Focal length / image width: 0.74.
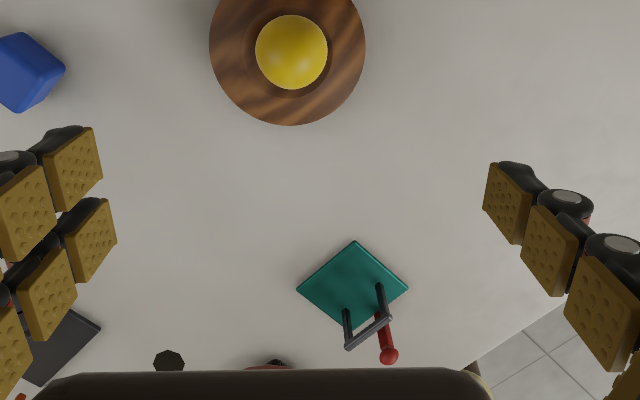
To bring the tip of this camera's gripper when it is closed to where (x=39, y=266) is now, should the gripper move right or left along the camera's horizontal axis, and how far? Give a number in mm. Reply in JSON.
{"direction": "left", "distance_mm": 69}

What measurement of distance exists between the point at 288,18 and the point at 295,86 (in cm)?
4.4

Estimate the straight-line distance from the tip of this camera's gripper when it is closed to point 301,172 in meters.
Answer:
0.297

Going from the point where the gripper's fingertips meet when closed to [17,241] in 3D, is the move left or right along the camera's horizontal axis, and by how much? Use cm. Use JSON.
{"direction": "left", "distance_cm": 6.6}

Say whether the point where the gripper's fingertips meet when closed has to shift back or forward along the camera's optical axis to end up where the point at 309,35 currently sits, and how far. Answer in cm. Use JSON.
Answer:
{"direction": "forward", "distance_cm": 14.5}

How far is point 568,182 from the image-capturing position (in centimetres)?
47.9

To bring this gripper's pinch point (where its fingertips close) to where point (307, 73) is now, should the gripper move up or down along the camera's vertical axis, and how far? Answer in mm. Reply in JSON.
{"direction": "up", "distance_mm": 80}

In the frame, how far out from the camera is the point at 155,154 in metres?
0.451

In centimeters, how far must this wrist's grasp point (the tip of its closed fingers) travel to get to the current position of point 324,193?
30.8

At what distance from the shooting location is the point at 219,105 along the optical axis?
43.2 cm

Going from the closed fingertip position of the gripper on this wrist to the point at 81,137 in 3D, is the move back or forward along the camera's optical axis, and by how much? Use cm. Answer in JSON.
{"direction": "back", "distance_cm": 2.0}

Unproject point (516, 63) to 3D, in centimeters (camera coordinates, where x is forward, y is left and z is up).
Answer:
(42.3, -17.3, 12.0)

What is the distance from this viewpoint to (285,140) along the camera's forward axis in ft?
1.473

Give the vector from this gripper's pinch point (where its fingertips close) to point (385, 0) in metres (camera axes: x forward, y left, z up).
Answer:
(0.227, -0.062, 0.159)

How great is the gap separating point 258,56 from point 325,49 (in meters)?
0.046

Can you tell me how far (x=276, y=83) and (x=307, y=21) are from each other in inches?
1.80

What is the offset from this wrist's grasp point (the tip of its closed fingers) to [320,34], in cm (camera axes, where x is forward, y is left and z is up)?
(15.3, -0.8, 10.6)

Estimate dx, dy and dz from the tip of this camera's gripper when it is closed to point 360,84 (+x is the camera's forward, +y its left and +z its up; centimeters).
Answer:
(25.8, -4.4, 9.8)

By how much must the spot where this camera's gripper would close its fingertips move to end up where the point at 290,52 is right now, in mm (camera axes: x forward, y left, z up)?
(142, 11, 90)

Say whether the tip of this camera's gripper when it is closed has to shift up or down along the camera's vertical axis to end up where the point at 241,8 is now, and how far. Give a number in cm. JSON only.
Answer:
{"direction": "up", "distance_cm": 13.4}
